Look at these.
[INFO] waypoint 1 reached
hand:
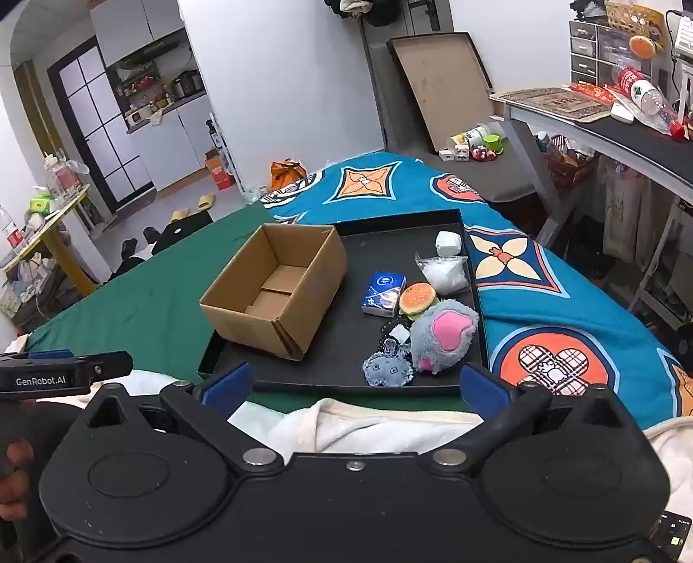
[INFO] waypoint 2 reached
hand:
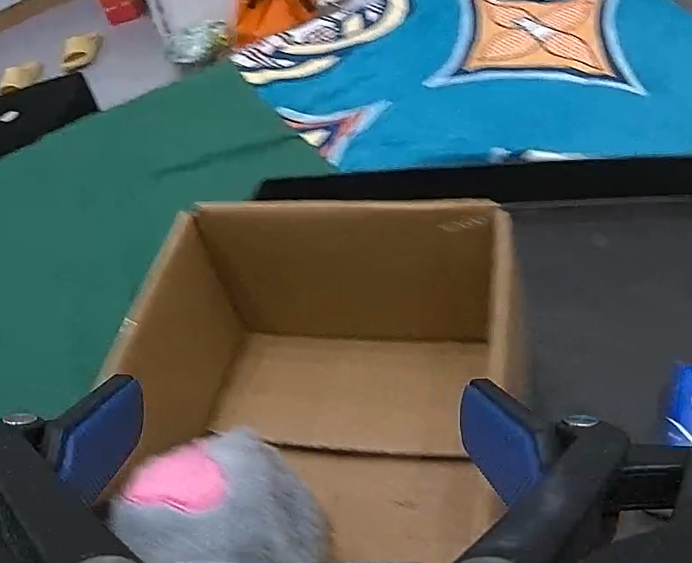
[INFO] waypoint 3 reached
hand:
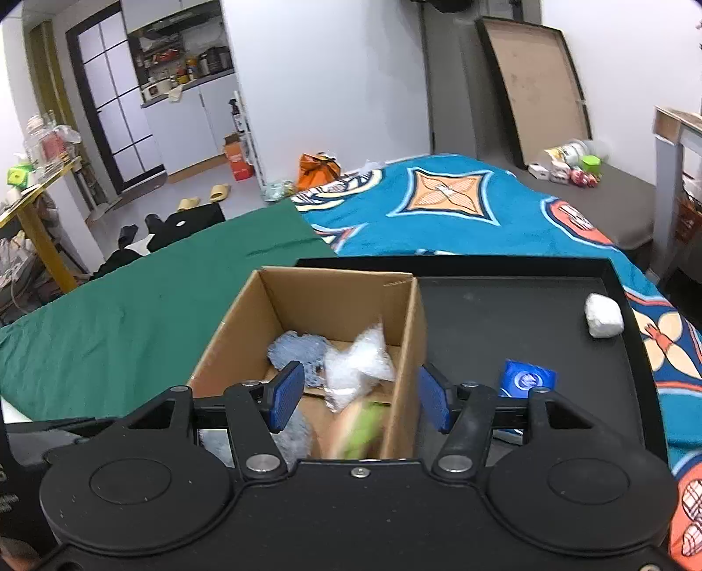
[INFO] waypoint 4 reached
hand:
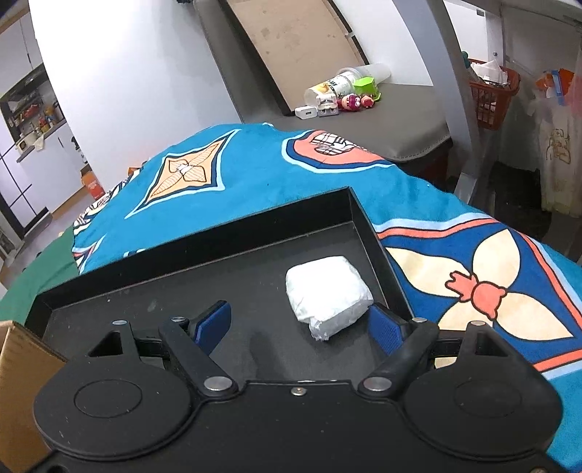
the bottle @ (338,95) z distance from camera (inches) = 20
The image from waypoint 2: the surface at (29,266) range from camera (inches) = 18
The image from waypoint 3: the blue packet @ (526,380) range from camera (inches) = 9
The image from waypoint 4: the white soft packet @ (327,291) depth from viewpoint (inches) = 5
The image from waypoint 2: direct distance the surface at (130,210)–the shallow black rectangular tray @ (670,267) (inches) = 15
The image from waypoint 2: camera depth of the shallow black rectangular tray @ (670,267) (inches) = 12
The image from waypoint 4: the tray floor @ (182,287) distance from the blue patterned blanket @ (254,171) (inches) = 7
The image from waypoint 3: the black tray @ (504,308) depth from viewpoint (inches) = 13
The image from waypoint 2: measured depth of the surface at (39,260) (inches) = 18
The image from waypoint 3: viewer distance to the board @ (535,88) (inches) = 24
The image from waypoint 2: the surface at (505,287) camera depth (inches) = 9
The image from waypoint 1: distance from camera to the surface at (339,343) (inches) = 17
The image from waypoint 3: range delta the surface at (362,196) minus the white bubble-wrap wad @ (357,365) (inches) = 11
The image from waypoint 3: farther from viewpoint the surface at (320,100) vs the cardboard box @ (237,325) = surface at (320,100)
